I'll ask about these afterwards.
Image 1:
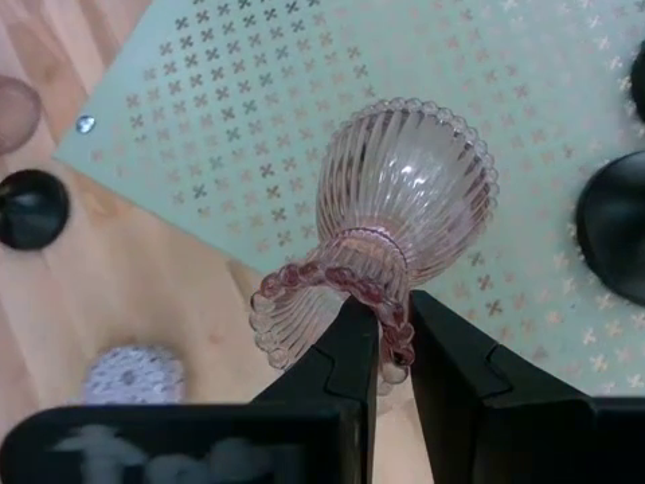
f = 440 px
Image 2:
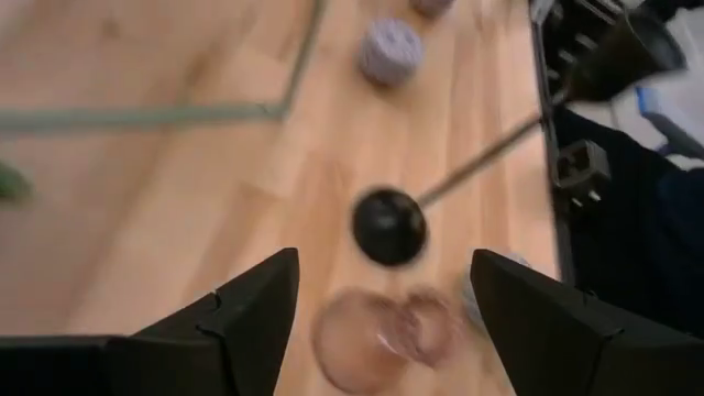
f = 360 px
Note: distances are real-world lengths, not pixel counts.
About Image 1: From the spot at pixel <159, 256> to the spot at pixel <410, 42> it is 10.0 inches.
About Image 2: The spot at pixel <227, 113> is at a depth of 9.3 inches.
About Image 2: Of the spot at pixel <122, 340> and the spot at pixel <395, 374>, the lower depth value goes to the spot at pixel <122, 340>.
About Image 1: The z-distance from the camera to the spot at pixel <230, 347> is 13.4 inches.
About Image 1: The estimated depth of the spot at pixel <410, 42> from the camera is 8.2 inches.
